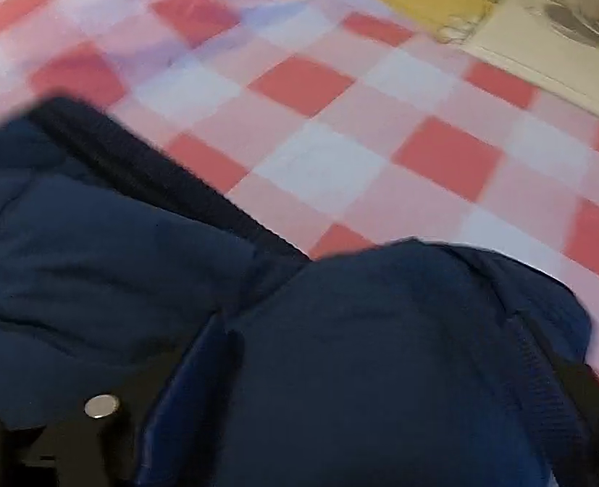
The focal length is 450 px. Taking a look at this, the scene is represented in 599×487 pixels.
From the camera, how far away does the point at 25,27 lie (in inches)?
10.34

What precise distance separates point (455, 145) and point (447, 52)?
0.12m

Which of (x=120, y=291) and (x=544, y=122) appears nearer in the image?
(x=120, y=291)

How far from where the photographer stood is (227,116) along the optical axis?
278 mm

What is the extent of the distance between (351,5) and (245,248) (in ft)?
0.99

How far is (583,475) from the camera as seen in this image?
2.39 inches

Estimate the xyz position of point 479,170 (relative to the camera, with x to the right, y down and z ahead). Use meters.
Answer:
(0.110, -0.044, 0.257)

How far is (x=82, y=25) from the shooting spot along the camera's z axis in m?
0.28

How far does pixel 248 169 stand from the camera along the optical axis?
0.25 meters

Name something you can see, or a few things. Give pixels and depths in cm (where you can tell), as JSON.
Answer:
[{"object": "navy garment", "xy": [378, 379]}, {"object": "red-and-white cover", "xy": [429, 118], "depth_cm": 28.2}]

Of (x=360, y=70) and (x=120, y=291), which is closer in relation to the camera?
(x=120, y=291)

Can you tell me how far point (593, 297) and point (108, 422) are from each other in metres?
0.24

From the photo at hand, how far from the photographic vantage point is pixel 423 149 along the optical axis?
10.46 inches

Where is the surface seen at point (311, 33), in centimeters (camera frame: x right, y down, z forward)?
(0.6, -17.0, 33.7)

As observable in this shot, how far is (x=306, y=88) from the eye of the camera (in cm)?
29.7

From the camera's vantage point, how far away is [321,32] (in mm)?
338

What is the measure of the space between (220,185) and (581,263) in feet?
0.69

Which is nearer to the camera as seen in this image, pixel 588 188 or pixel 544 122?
pixel 588 188
